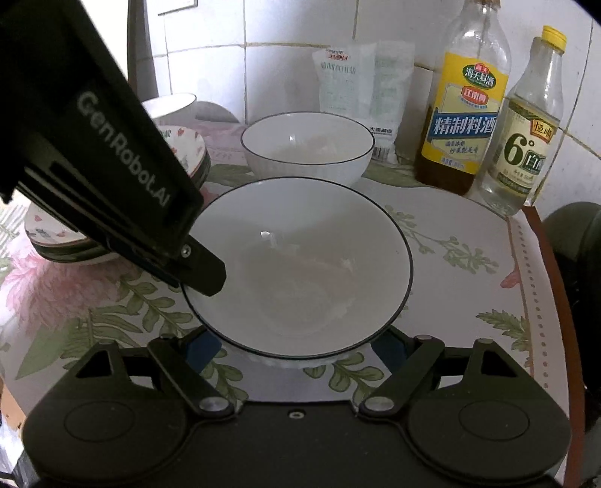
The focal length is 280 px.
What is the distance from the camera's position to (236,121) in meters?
0.39

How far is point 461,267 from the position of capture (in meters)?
0.21

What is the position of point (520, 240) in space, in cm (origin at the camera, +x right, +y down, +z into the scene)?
(25.1, -2.4, 24.3)

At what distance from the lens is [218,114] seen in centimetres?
39.4

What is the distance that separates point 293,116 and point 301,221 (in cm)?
16.3

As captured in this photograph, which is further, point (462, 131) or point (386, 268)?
point (462, 131)

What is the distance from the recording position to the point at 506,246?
0.771 feet

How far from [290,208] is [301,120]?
0.16 metres

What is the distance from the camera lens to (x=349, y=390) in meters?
0.15

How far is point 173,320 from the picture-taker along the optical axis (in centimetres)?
17.0

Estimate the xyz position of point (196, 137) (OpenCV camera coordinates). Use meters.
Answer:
(-0.102, -0.125, 0.250)

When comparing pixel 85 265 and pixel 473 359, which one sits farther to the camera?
pixel 85 265

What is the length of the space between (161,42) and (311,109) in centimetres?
28.7

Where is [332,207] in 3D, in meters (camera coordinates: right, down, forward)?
(0.021, -0.032, 0.160)

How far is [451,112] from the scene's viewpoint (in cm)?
22.7

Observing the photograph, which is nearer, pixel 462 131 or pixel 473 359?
pixel 473 359

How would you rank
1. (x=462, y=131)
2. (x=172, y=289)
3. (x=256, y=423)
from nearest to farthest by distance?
(x=256, y=423)
(x=172, y=289)
(x=462, y=131)

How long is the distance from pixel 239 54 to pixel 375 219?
339 millimetres

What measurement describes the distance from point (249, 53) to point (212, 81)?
0.262 feet

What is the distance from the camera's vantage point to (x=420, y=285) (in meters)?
0.20

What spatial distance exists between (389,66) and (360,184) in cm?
14.7

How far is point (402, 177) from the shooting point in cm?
29.9

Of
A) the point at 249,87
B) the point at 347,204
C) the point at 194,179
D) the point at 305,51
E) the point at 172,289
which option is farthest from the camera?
the point at 249,87
